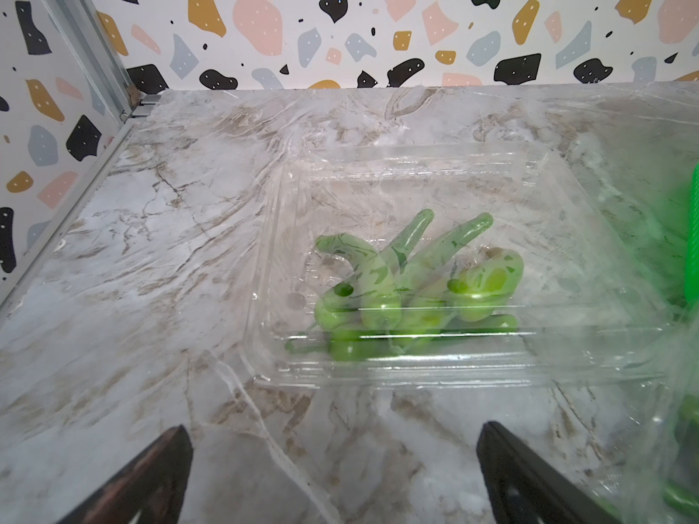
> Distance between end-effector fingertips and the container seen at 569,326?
~17 cm.
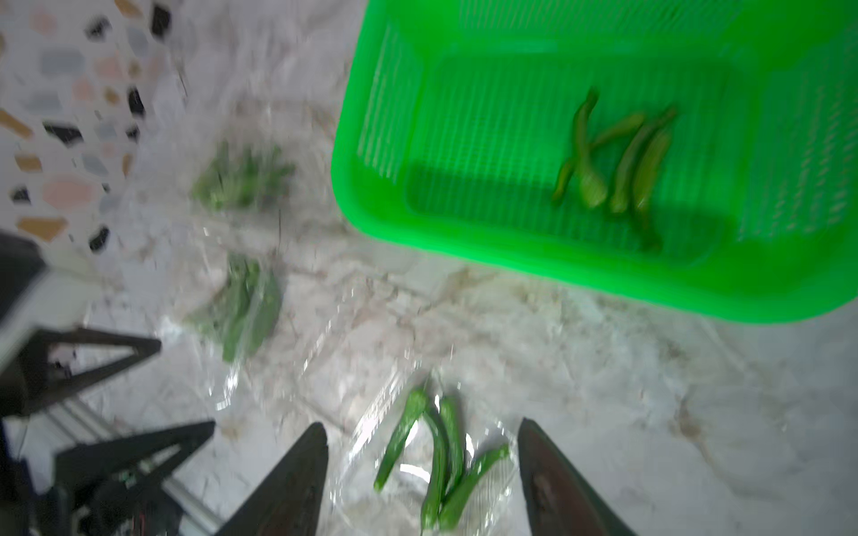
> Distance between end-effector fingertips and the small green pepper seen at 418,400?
~23 cm.
